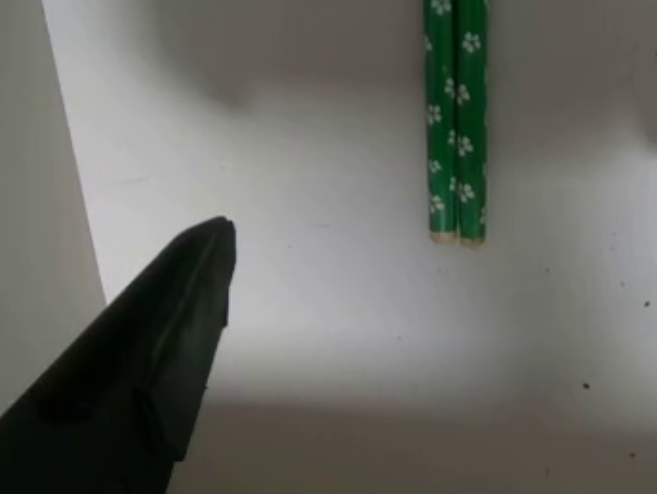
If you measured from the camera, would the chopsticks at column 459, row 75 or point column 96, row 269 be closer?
Pretty sure it's the chopsticks at column 459, row 75.
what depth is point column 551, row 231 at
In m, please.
Around 0.158 meters.
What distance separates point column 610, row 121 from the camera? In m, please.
Looks like 0.143 meters.
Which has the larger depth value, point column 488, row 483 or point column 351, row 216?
Point column 488, row 483 is the farther one.
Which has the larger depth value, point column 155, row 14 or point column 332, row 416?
That would be point column 332, row 416.
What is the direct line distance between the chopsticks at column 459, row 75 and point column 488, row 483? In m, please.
About 0.132 meters, straight-line.
